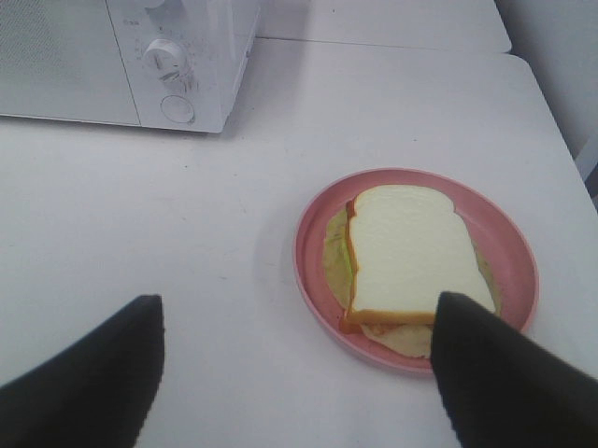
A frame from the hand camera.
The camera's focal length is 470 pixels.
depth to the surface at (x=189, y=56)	0.46 m
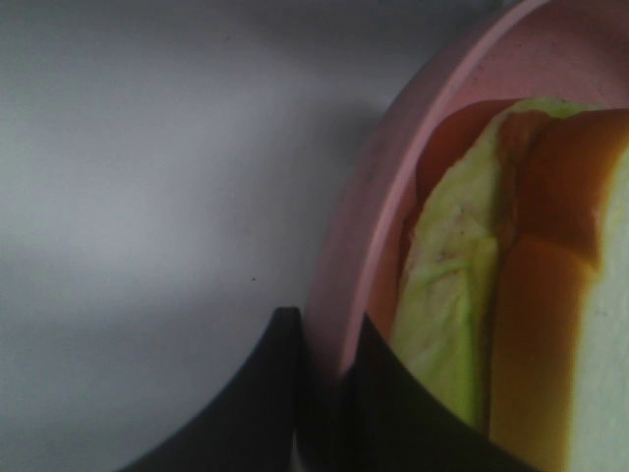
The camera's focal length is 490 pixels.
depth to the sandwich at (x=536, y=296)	0.12 m
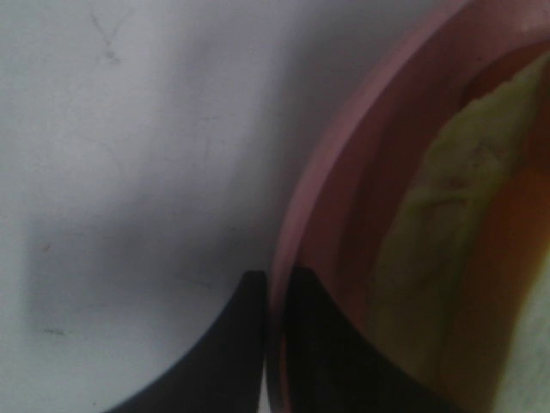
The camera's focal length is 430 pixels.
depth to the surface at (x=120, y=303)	0.13 m
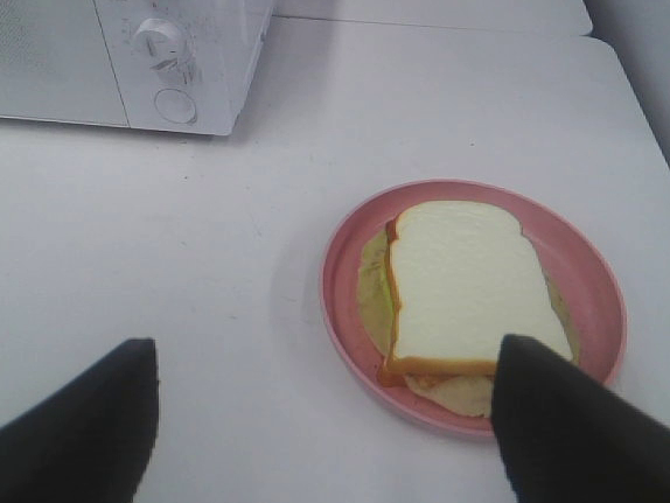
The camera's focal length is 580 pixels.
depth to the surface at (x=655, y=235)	0.49 m
